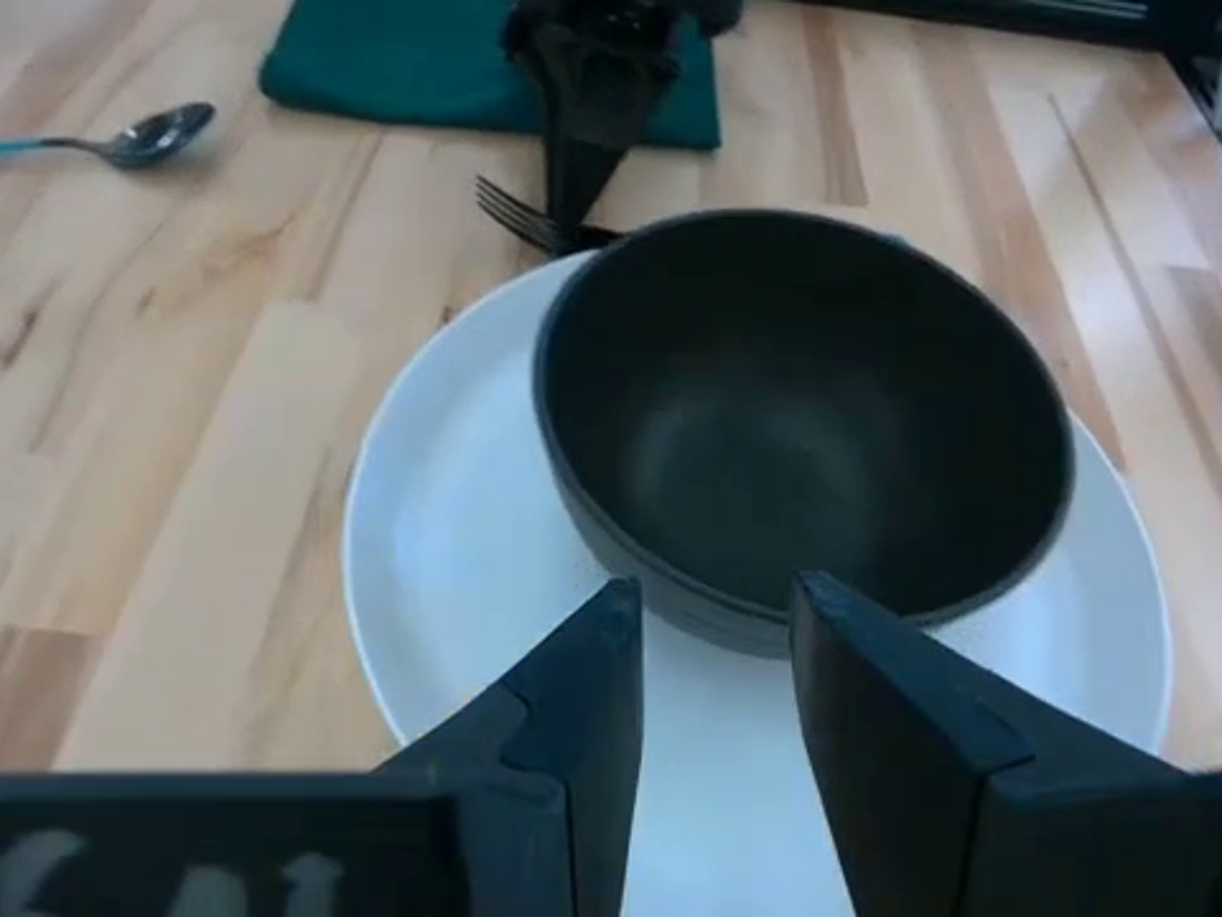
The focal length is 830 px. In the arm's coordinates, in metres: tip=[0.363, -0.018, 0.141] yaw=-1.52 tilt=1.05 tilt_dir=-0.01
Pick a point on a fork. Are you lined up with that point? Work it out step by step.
Fork: pixel (530, 225)
Going straight down, the gripper lands at: (612, 884)
Offset right in the picture ≈ -0.045 m
Offset up in the picture ≈ 0.269 m
Picture right, in the arm's axes = (cos(yaw), sin(yaw)) = (cos(-1.52), sin(-1.52)) = (0.051, -0.999)
Picture up, in the arm's axes = (-sin(yaw), cos(yaw)) = (0.999, 0.051)
Move = offset right × picture right + offset up × picture up = -0.045 × (0.051, -0.999) + 0.269 × (0.999, 0.051) = (0.266, 0.059) m
New position = tip + move = (0.363, -0.018) + (0.266, 0.059) = (0.629, 0.041) m
Distance to move = √(0.266² + 0.059²) = 0.272 m
Lined up (within 0.02 m)? 0.272 ≥ 0.02, so no
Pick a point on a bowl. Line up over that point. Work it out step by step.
Bowl: pixel (808, 421)
Going straight down, the gripper lands at: (612, 884)
Offset right in the picture ≈ 0.063 m
Offset up in the picture ≈ 0.145 m
Picture right, in the arm's axes = (cos(yaw), sin(yaw)) = (cos(-1.52), sin(-1.52)) = (0.051, -0.999)
Picture up, in the arm's axes = (-sin(yaw), cos(yaw)) = (0.999, 0.051)
Move = offset right × picture right + offset up × picture up = 0.063 × (0.051, -0.999) + 0.145 × (0.999, 0.051) = (0.148, -0.056) m
New position = tip + move = (0.363, -0.018) + (0.148, -0.056) = (0.511, -0.074) m
Distance to move = √(0.148² + (-0.056)²) = 0.158 m
Lined up to begin with (within 0.02 m)? 0.158 ≥ 0.02, so no
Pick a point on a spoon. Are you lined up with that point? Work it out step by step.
Spoon: pixel (146, 143)
Going straight down, the gripper lands at: (612, 884)
Offset right in the picture ≈ -0.219 m
Offset up in the picture ≈ 0.287 m
Picture right, in the arm's axes = (cos(yaw), sin(yaw)) = (cos(-1.52), sin(-1.52)) = (0.051, -0.999)
Picture up, in the arm's axes = (-sin(yaw), cos(yaw)) = (0.999, 0.051)
Move = offset right × picture right + offset up × picture up = -0.219 × (0.051, -0.999) + 0.287 × (0.999, 0.051) = (0.276, 0.233) m
New position = tip + move = (0.363, -0.018) + (0.276, 0.233) = (0.639, 0.215) m
Distance to move = √(0.276² + 0.233²) = 0.361 m
Lined up (within 0.02 m)? 0.361 ≥ 0.02, so no
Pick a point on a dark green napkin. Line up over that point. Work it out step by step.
Dark green napkin: pixel (370, 59)
Going straight down, the gripper lands at: (612, 884)
Offset right in the picture ≈ -0.137 m
Offset up in the picture ≈ 0.374 m
Picture right, in the arm's axes = (cos(yaw), sin(yaw)) = (cos(-1.52), sin(-1.52)) = (0.051, -0.999)
Picture up, in the arm's axes = (-sin(yaw), cos(yaw)) = (0.999, 0.051)
Move = offset right × picture right + offset up × picture up = -0.137 × (0.051, -0.999) + 0.374 × (0.999, 0.051) = (0.367, 0.156) m
New position = tip + move = (0.363, -0.018) + (0.367, 0.156) = (0.730, 0.138) m
Distance to move = √(0.367² + 0.156²) = 0.399 m
Lined up to begin with (within 0.02 m)? 0.399 ≥ 0.02, so no
